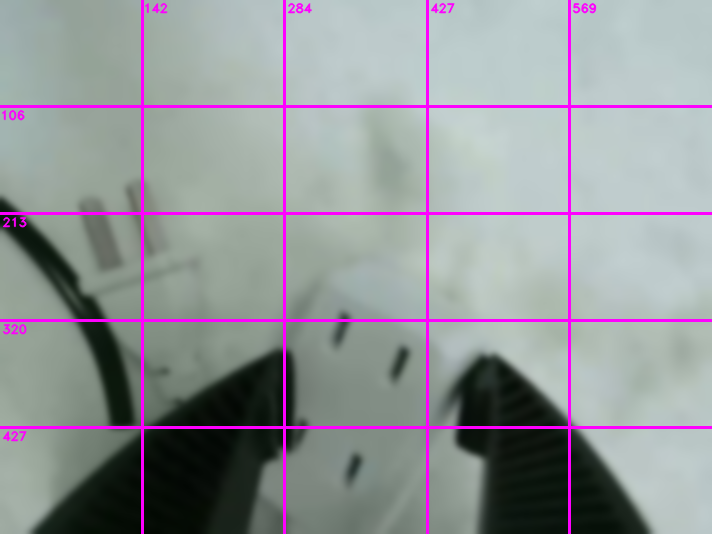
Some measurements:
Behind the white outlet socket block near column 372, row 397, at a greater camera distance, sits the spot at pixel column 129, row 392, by 25 millimeters.
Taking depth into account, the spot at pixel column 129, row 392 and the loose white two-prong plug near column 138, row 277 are 31 millimeters apart.
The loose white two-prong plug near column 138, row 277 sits 151 millimeters from the camera.
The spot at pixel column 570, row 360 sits 132 millimeters from the camera.
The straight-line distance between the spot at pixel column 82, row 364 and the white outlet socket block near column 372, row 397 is 80 millimeters.
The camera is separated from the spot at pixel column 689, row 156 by 120 millimeters.
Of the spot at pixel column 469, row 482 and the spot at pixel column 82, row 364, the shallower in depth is the spot at pixel column 469, row 482.
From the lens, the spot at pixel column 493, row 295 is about 134 millimeters away.
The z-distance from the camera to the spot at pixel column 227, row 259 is 149 millimeters.
